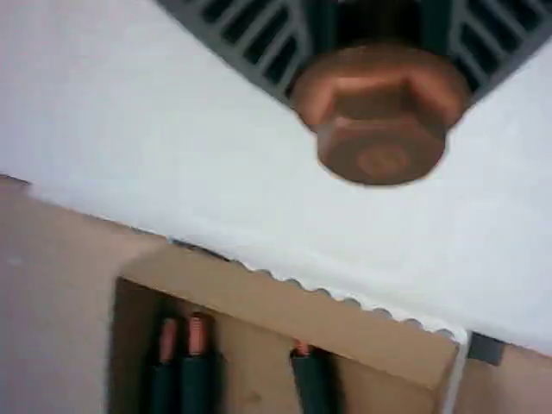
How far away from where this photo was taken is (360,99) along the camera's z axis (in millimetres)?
68

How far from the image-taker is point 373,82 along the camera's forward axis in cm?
6.7
